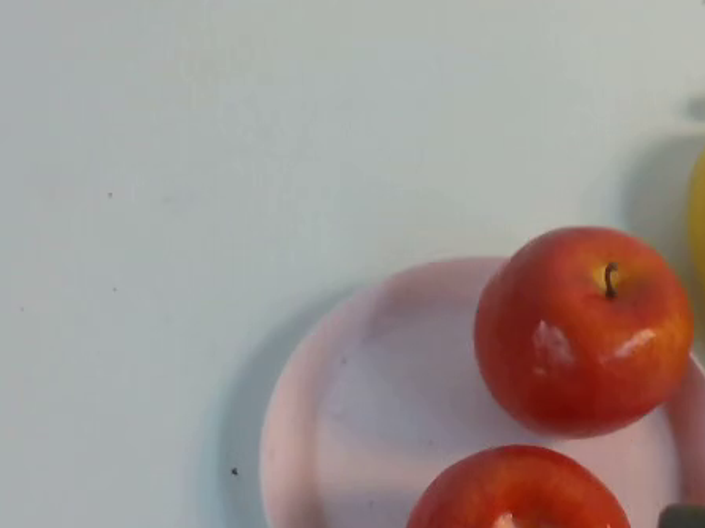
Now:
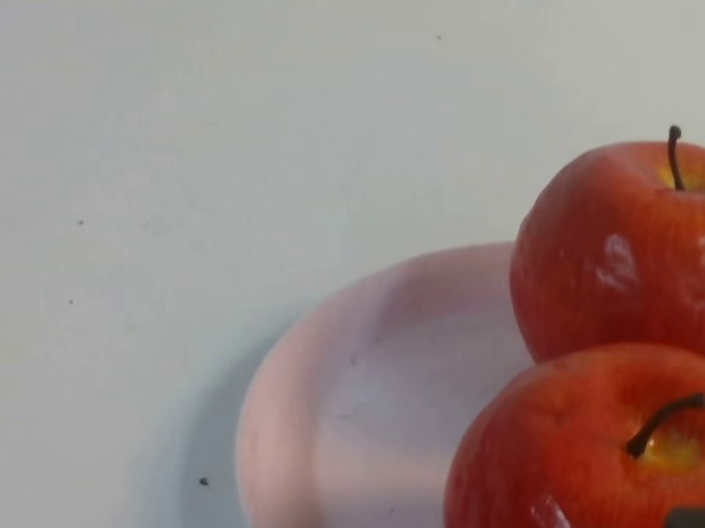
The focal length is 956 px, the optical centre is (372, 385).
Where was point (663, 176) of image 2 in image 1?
[576, 286]
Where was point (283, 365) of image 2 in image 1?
[291, 385]
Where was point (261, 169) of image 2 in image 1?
[267, 139]
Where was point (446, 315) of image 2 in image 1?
[418, 317]
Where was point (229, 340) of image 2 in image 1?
[248, 338]
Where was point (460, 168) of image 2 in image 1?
[442, 136]
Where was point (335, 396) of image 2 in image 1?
[331, 399]
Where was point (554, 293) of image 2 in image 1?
[490, 365]
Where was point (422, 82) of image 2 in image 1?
[414, 17]
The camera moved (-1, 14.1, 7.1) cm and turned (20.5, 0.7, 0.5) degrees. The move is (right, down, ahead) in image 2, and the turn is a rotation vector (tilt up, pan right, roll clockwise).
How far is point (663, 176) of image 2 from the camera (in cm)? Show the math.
Same point in image 1: (576, 286)
Lens distortion: small
Without the rotation = (576, 286) rotated by (-20.5, -0.7, -0.5) degrees = (570, 632)
Disparity in y = 632 − 176 = 456 px
Pixels from centre = 632 − 385 = 247 px
Depth = (focal length × move down − pixels from centre × move ahead) ÷ disparity = (956 × 14.1 − 247 × 7.1) ÷ 456 = (13479.6 − 1753.7) ÷ 456 = 11725.9 ÷ 456 = 25.7 cm
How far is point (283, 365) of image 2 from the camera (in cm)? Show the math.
Same point in image 1: (291, 385)
Lens distortion: small
Without the rotation = (291, 385) rotated by (-20.5, -0.7, -0.5) degrees = (275, 743)
Disparity in y = 743 − 365 = 378 px
Pixels from centre = 743 − 385 = 358 px
Depth = (focal length × move down − pixels from centre × move ahead) ÷ disparity = (956 × 14.1 − 358 × 7.1) ÷ 378 = (13479.6 − 2541.8) ÷ 378 = 10937.8 ÷ 378 = 28.9 cm
